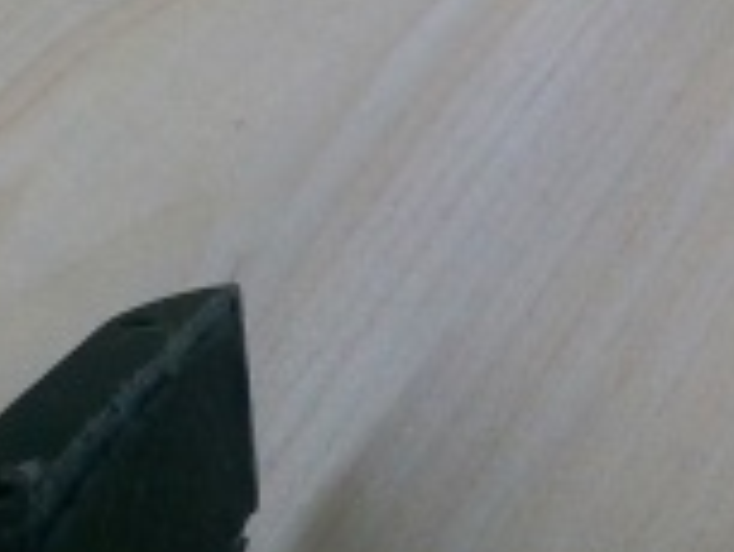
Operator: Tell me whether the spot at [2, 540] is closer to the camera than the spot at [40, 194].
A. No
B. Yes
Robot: B
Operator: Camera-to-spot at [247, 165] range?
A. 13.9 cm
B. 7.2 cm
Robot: A
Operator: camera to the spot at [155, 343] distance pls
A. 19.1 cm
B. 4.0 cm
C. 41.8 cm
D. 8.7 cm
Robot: D
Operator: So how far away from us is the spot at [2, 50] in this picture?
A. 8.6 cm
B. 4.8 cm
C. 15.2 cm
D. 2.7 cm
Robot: C
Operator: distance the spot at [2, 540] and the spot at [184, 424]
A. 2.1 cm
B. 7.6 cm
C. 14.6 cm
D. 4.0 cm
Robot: A
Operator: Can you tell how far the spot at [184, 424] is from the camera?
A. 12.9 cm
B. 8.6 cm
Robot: B
